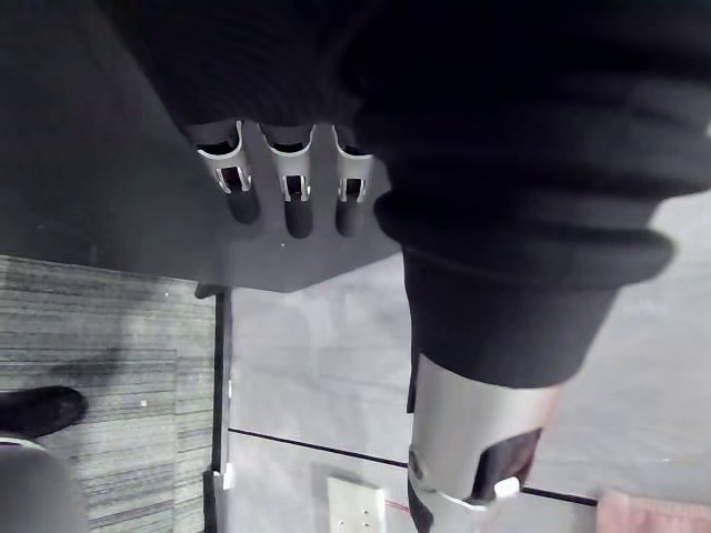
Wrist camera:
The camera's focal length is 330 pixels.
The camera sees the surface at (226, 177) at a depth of 0.117 m.
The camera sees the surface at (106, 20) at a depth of 0.122 m.
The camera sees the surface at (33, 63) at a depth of 0.137 m.
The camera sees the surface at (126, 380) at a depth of 0.586 m.
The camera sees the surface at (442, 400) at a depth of 0.061 m.
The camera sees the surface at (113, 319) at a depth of 0.587 m.
